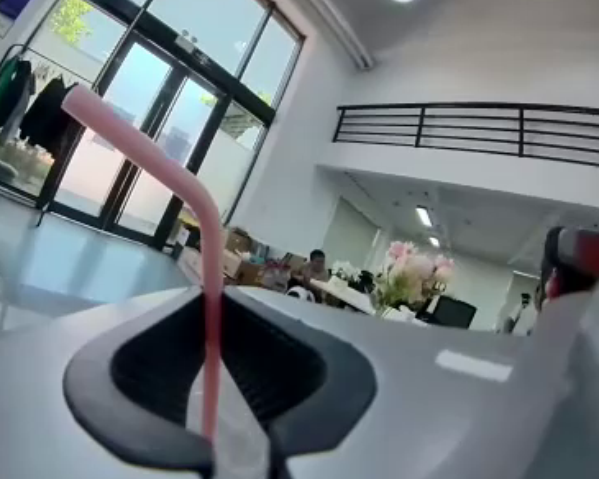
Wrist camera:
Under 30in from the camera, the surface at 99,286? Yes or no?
no
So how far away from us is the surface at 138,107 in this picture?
roughly 224.3cm
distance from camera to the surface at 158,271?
roughly 251.8cm
